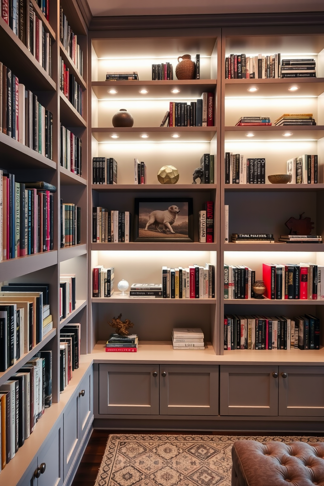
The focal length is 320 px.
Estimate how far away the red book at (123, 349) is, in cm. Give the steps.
Edges: (105, 349), (137, 349)
Physical span ~ 24.2 cm
Apparent span = 137 - 105 = 32 px
Depth = focal length * physical span / apparent span = 320 * 24.2 / 32 = 242.0 cm
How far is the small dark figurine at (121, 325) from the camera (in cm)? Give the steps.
Edges: (112, 318), (128, 334)
Physical span ~ 17.8 cm
Apparent span = sqrt((128 - 112)**2 + (334 - 318)**2) = 23 px
Depth = focal length * physical span / apparent span = 320 * 17.8 / 23 = 247.7 cm
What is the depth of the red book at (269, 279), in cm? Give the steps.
Edges: (268, 263), (268, 298)
Physical span ~ 26.6 cm
Apparent span = 298 - 263 = 35 px
Depth = focal length * physical span / apparent span = 320 * 26.6 / 35 = 243.2 cm
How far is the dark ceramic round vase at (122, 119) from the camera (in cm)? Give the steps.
Edges: (111, 119), (133, 119)
Physical span ~ 16.7 cm
Apparent span = 133 - 111 = 22 px
Depth = focal length * physical span / apparent span = 320 * 16.7 / 22 = 242.9 cm
